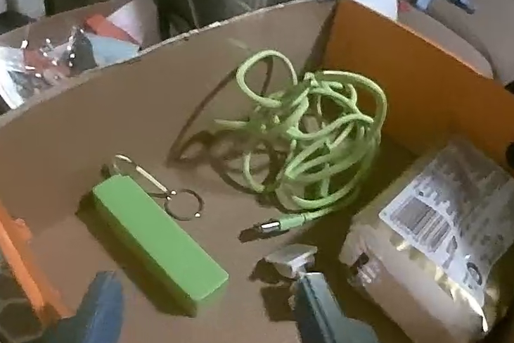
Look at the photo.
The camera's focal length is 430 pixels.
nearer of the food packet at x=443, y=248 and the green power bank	The food packet.
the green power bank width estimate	30 millimeters.
